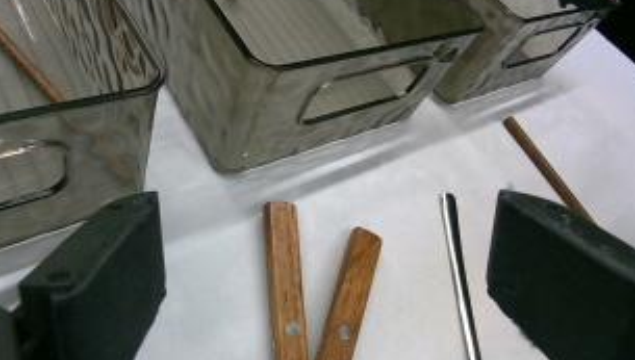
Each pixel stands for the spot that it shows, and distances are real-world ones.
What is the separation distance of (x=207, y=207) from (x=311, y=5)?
0.198 m

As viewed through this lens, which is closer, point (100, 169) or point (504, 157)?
point (100, 169)

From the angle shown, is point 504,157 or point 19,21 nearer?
point 19,21

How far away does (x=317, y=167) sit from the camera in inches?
10.08

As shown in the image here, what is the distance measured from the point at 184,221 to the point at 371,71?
11.3 centimetres

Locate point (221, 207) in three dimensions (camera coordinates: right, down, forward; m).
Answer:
(-0.047, 0.013, 0.219)

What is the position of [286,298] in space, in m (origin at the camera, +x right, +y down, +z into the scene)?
(-0.014, 0.051, 0.193)

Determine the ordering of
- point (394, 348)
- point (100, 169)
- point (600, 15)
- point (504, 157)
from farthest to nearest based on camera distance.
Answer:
point (600, 15), point (504, 157), point (394, 348), point (100, 169)

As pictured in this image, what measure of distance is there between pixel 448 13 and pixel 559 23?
0.098 meters

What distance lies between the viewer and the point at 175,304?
0.184 m

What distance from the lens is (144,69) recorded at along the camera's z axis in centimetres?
15.8

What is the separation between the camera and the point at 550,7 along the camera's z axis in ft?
1.300

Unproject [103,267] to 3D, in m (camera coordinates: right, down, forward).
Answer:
(-0.034, 0.014, 0.069)

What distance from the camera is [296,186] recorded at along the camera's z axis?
0.798 feet

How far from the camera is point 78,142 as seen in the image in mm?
145

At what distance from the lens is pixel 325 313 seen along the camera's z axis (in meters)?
0.208

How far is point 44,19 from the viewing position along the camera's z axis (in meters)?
0.239

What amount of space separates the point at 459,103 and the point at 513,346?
0.179m

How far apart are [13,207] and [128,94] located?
0.198 ft

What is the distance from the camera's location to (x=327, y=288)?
0.216 m

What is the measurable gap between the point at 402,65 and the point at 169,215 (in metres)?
0.136

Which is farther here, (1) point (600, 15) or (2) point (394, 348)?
(1) point (600, 15)

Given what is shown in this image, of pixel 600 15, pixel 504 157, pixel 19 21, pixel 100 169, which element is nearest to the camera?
pixel 100 169
